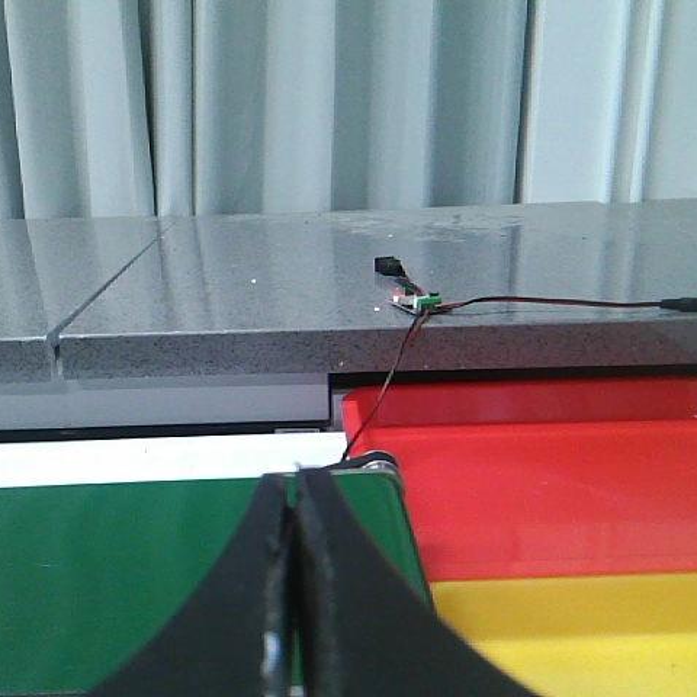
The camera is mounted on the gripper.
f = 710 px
Work out how much the end effector should move sideways and vertically to point at the yellow plastic tray at (596, 633).
Answer: The sideways and vertical offset from the gripper's axis to the yellow plastic tray at (596, 633) is 15.4 cm to the right and 20.4 cm down.
fingertips to the yellow plastic tray at (596, 633), forward component along the tool axis only?
Answer: The gripper's remaining advance to be level with the yellow plastic tray at (596, 633) is 19.5 cm.
